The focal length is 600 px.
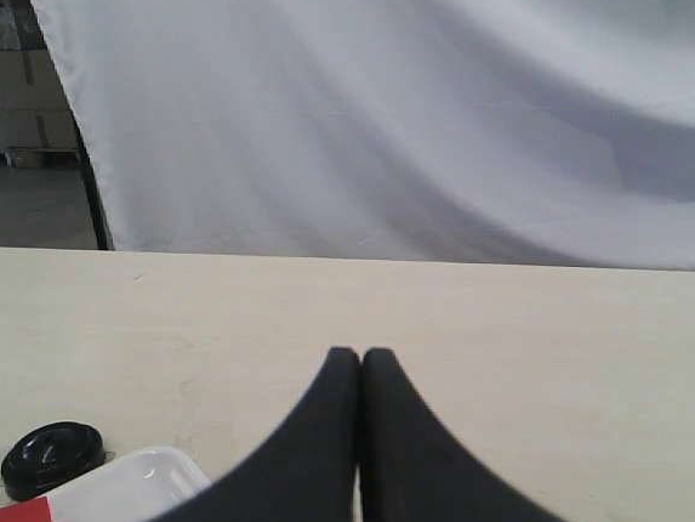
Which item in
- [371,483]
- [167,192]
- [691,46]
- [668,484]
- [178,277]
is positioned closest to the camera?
[371,483]

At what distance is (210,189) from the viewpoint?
3.976 ft

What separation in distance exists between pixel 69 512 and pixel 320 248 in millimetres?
885

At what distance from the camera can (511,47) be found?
0.984 metres

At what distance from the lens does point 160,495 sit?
0.390m

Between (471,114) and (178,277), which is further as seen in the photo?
(471,114)

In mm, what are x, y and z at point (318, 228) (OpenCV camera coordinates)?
(-59, -66, 1216)

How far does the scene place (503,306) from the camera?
1.986 ft

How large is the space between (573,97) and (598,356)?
0.624 m

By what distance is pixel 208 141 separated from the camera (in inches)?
45.57

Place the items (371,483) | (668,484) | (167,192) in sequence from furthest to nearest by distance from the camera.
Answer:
(167,192)
(668,484)
(371,483)

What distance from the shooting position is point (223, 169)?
1.183m

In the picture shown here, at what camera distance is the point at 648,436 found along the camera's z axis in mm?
434

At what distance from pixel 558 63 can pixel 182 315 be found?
745 mm

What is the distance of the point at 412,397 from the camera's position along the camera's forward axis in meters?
0.097

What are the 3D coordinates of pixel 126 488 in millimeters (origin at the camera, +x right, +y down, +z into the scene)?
(-144, 148, 397)

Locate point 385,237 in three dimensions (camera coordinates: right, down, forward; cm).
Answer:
(7.6, -4.8, 120.1)

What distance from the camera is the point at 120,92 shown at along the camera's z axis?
3.734 ft

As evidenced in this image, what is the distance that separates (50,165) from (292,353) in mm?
3380

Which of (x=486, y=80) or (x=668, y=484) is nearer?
(x=668, y=484)

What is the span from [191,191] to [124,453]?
85.3 centimetres

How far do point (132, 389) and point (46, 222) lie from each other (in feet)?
7.999

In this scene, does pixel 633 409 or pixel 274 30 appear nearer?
pixel 633 409
